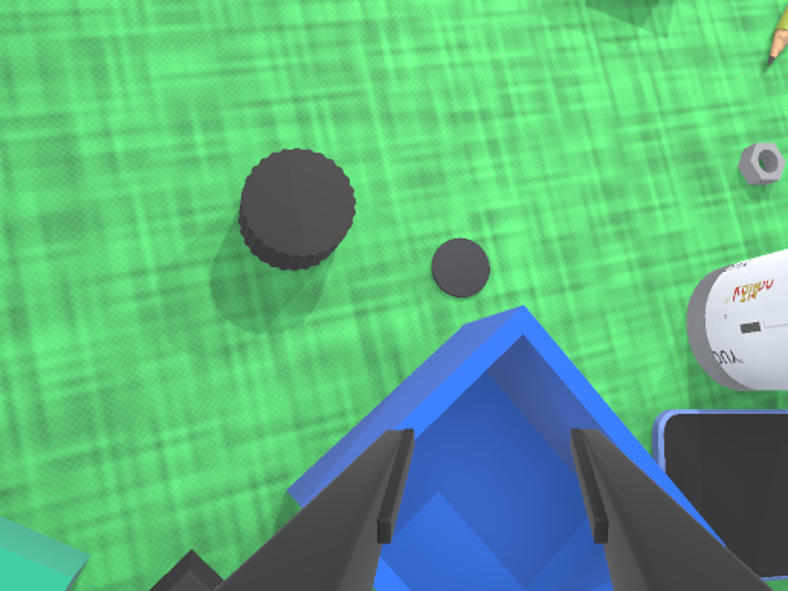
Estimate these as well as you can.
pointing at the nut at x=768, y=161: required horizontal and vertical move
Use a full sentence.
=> To center the nut at x=768, y=161 on the tool axis, the gripper moves 14.2 cm right and 5.4 cm up.
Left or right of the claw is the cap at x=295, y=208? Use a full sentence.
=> In this image, the cap at x=295, y=208 sits on the gripper's left.
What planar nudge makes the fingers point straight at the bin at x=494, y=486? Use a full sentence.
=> For a straight-on approach to the bin at x=494, y=486, shift the end effector 0.1 cm right and 7.5 cm down.
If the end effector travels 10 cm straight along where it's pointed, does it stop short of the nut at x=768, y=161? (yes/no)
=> yes
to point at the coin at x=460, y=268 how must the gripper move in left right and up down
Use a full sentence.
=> To aim the arm at the coin at x=460, y=268, jog it 1.3 cm left and 1.1 cm up.
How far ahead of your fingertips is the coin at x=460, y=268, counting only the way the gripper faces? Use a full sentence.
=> The coin at x=460, y=268 lies ahead of the gripper tips, along the gripper axis, by 15.6 cm.
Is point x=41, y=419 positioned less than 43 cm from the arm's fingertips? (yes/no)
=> yes
